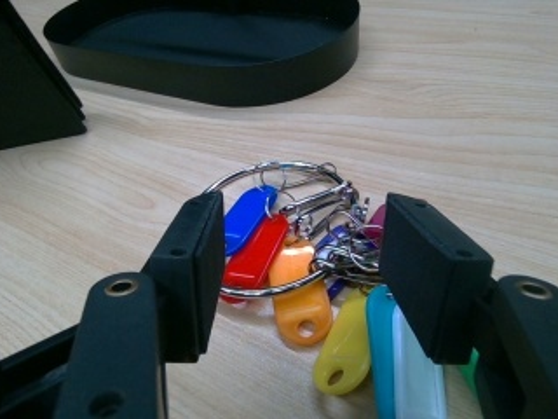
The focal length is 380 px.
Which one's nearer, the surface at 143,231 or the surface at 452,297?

The surface at 452,297

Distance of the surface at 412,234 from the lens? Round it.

0.08 meters

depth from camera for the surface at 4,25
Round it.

0.20 meters

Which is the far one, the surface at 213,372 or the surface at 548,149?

The surface at 548,149

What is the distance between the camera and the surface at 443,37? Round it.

0.30 meters

